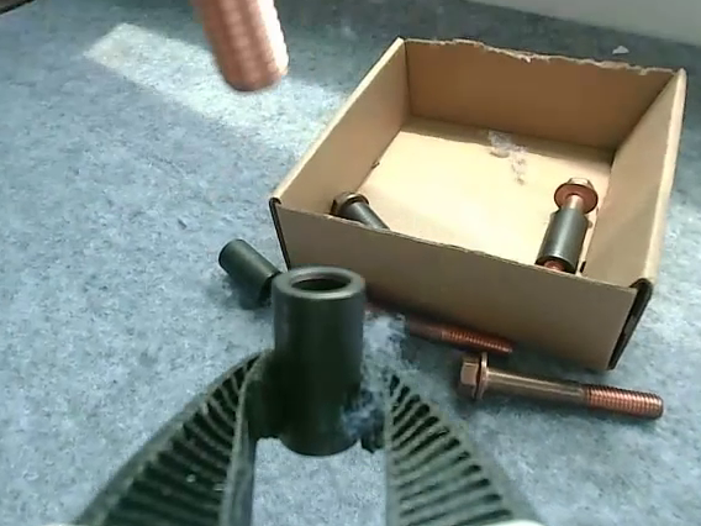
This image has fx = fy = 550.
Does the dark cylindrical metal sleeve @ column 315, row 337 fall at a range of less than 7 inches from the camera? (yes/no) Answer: yes
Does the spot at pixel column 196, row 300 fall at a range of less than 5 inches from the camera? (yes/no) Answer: no
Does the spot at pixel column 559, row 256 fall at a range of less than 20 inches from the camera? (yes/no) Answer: yes
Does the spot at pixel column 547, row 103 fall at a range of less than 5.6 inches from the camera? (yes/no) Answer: no
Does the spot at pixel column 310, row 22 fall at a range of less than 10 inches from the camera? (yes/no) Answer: no
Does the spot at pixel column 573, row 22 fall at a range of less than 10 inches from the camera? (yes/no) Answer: no
